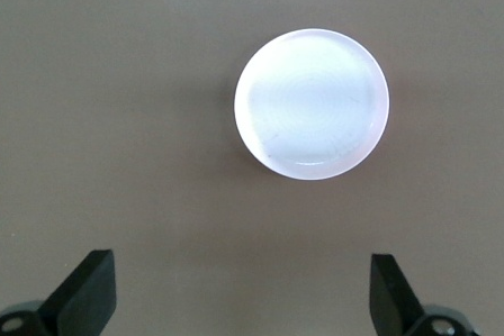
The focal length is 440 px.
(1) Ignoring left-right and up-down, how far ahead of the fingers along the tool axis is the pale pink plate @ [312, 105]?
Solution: About 37.8 centimetres
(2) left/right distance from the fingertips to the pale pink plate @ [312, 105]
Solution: Right: 6.0 centimetres
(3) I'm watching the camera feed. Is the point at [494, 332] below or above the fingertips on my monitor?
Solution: Below
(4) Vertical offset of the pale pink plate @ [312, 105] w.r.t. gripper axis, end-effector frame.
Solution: Up: 1.6 centimetres
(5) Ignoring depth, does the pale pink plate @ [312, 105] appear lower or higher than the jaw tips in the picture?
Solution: Higher
